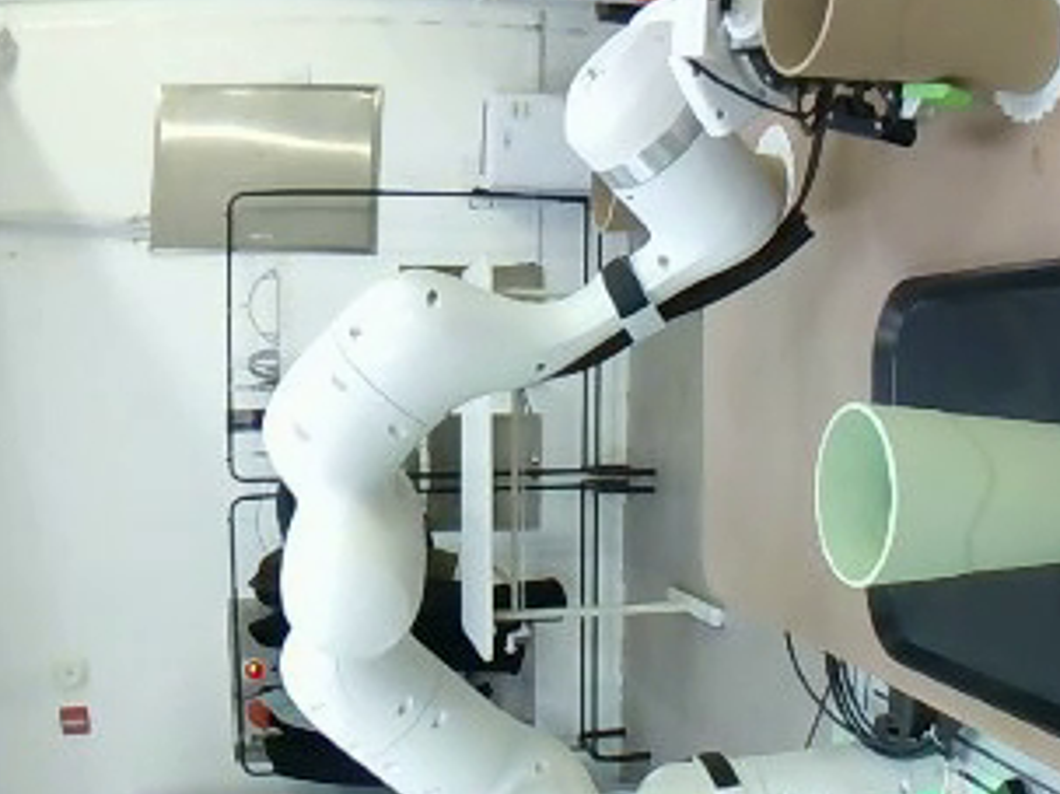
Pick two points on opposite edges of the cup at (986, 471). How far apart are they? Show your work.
True size ~ 7.2 cm
Edges: (986, 417), (986, 568)
Size in the image = 568 - 417 = 151 px
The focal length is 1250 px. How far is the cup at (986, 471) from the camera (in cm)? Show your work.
Depth = focal length * true size / size in the image = 1250 * 7.2 / 151 = 59.6 cm
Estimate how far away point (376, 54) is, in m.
4.15
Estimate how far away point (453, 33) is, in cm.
419.5
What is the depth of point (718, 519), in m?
1.25
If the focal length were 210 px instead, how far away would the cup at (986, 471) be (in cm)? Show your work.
Depth = focal length * true size / size in the image = 210 * 7.2 / 151 = 10.0 cm
